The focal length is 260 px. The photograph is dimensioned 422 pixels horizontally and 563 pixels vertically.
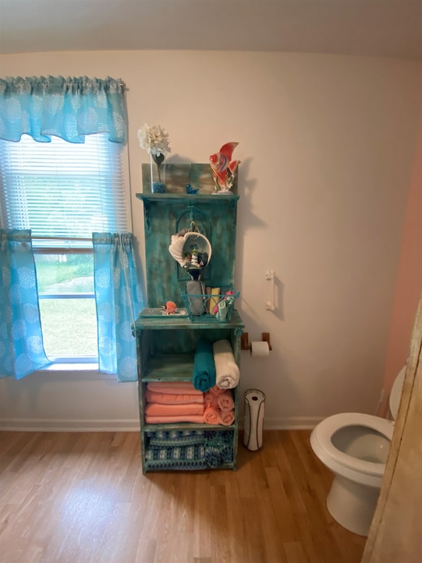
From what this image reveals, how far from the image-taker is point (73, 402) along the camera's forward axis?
6.08 ft

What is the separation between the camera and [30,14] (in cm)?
124

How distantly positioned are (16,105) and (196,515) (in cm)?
245

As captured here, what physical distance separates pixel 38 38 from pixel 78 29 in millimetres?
247

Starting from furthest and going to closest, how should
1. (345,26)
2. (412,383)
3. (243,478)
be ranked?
(243,478)
(345,26)
(412,383)

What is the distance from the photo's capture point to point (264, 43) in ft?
4.60

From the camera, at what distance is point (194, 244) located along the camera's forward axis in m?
1.58

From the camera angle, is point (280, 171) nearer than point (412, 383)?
No

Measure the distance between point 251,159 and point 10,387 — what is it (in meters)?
2.23

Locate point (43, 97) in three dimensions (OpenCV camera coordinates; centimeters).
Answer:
(-96, -105, 149)

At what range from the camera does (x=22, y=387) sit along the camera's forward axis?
1831mm

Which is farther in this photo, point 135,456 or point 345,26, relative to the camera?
point 135,456

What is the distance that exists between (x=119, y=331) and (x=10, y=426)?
1.14m

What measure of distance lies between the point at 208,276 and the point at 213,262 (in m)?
0.10

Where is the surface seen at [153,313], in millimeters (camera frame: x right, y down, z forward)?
(-336, 188, 1518)

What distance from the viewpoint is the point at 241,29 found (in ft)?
4.28

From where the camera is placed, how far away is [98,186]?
5.31 ft

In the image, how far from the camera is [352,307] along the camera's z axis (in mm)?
1757

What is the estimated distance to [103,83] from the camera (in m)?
1.48

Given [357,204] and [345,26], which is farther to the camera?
[357,204]

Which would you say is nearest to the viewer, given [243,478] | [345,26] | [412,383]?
[412,383]

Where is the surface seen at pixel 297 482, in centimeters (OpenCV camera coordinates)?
(50, 117, 152)

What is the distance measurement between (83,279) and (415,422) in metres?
1.82
